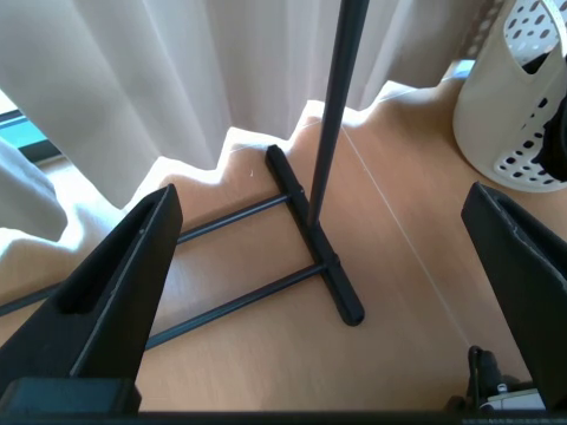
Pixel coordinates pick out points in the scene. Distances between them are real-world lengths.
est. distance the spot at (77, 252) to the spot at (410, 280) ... 25.8 inches
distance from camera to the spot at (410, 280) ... 29.6 inches
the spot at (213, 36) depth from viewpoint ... 23.5 inches
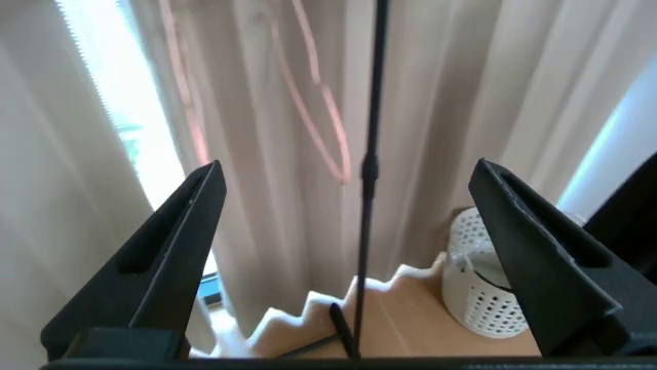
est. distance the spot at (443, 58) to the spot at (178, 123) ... 22.9 inches
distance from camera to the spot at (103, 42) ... 21.1 inches
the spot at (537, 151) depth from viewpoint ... 45.0 inches
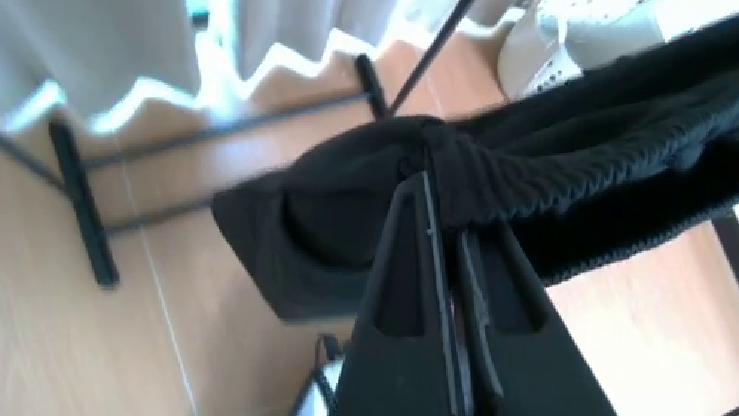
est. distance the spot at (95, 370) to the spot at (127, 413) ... 4.5 inches
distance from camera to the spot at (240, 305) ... 45.9 inches
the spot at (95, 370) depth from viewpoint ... 42.2 inches
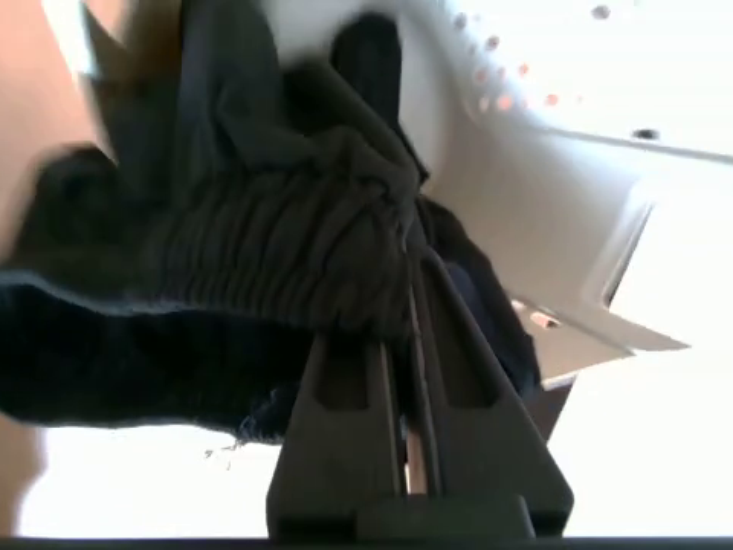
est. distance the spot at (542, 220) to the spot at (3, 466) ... 26.6 inches
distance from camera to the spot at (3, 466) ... 22.8 inches
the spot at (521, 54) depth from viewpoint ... 19.4 inches
